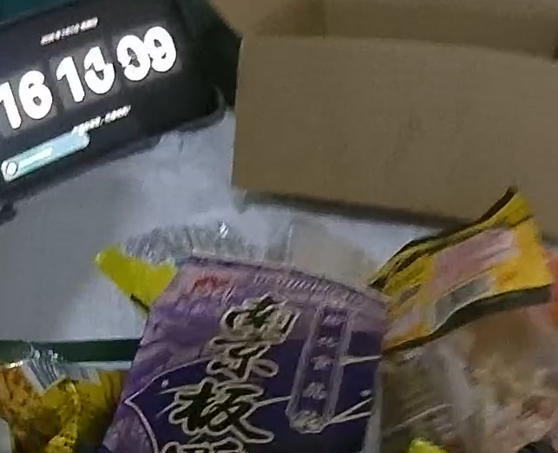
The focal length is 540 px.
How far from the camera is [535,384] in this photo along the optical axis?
18.8cm

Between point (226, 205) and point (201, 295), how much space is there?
0.20 m

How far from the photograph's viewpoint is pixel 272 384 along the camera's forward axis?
0.574 ft

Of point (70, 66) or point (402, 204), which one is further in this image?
point (70, 66)

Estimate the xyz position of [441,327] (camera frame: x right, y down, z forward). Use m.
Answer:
(0.058, 0.035, 0.182)

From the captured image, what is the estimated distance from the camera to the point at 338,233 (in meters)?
0.37

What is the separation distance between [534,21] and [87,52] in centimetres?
45.1

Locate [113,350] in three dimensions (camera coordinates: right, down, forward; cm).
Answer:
(-7.6, 5.5, 23.1)

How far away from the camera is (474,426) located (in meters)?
0.18

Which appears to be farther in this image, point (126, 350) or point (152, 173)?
point (152, 173)

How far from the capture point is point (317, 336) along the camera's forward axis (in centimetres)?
19.2

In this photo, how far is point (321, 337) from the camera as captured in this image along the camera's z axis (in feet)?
0.63

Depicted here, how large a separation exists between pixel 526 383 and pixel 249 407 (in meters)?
0.11

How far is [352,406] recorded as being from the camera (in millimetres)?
165

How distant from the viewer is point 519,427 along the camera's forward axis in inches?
7.30

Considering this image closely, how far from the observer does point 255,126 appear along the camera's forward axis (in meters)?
0.36

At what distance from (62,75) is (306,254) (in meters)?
0.34

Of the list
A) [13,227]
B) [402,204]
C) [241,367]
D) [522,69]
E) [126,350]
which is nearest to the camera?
[241,367]

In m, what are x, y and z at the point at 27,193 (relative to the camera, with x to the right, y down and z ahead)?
(-0.238, -0.037, 0.468)

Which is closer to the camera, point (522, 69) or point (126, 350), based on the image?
point (126, 350)

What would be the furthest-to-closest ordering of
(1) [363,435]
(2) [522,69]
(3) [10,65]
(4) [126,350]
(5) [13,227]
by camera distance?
1. (3) [10,65]
2. (5) [13,227]
3. (2) [522,69]
4. (4) [126,350]
5. (1) [363,435]

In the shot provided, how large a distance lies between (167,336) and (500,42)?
1.542ft
